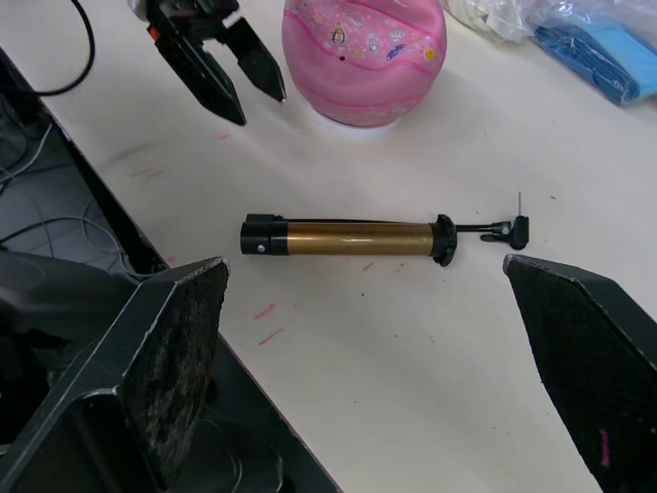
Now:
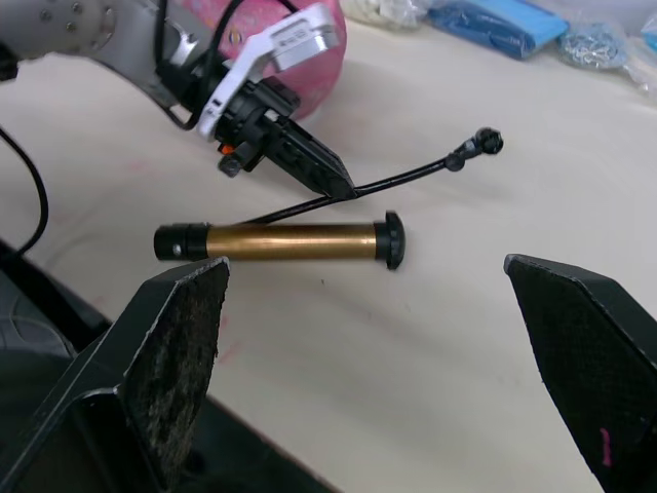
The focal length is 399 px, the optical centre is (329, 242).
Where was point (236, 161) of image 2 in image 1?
moved
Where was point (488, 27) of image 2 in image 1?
[594, 62]
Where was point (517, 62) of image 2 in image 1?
[616, 107]
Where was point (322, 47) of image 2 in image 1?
moved
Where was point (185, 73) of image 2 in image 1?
moved
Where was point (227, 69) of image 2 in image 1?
moved
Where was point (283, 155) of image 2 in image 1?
moved
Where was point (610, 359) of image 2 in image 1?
on the gripper
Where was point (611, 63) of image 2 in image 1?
out of view
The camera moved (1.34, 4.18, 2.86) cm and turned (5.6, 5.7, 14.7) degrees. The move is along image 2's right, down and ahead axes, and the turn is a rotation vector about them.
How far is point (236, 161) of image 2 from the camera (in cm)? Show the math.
Same point in image 1: it moved, so can't triangulate
Depth by eye ≈ 26.6 cm
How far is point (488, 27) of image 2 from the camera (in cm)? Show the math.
Same point in image 1: (594, 62)
Lens distortion: small
With the camera's turn undone = (594, 62) rotated by (-5.6, -5.7, -14.7) degrees = (487, 65)
Shift in y = 65 - 27 = 38 px
Pixels from centre = 65 - 242 = -177 px
Depth = (focal length · move down - pixels from centre · move ahead) / shift = (399 · 4.18 - (-177) · 2.86) / 38 = (1667.82 - (-506.22)) / 38 = 2174.04 / 38 = 57.2 cm
